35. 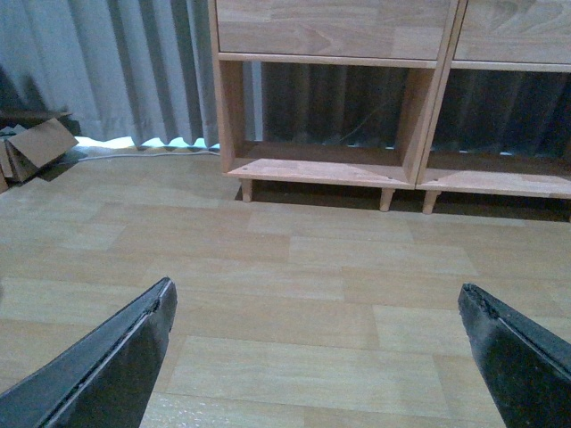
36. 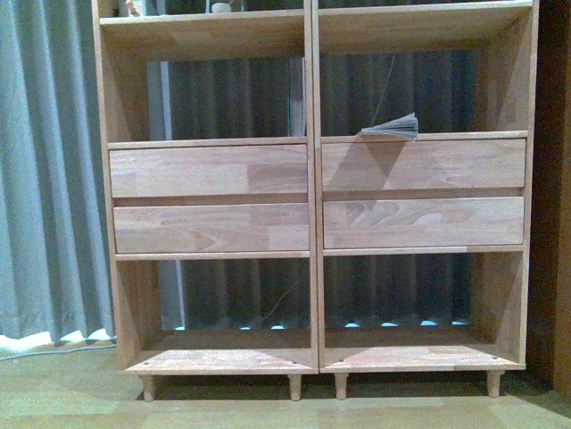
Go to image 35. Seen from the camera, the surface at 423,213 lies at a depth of 1163 millimetres.
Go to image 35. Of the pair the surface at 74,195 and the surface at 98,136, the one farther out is the surface at 98,136.
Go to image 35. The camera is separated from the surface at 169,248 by 985 millimetres.
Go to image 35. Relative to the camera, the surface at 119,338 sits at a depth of 74 millimetres.
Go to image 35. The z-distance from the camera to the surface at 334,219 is 1126 millimetres.
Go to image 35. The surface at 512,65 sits 854 millimetres from the camera.
